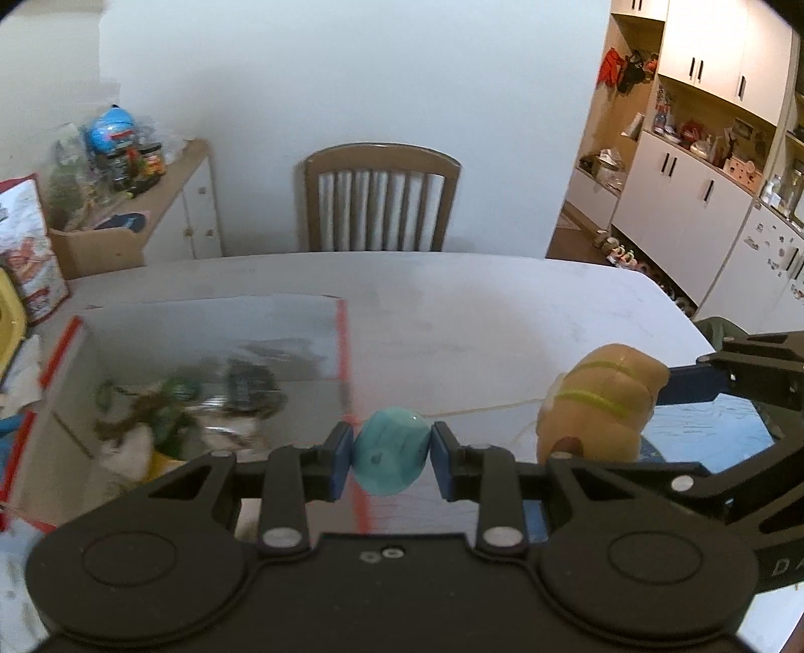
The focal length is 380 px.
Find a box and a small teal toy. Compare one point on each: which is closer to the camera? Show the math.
Box: at (129, 345), depth ~ 31.0 cm
Small teal toy: at (392, 445), depth ~ 14.1 cm
Depths: 14.1 < 31.0
Answer: small teal toy
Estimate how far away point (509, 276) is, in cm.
57.7
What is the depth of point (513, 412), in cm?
38.8
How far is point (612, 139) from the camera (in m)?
2.278
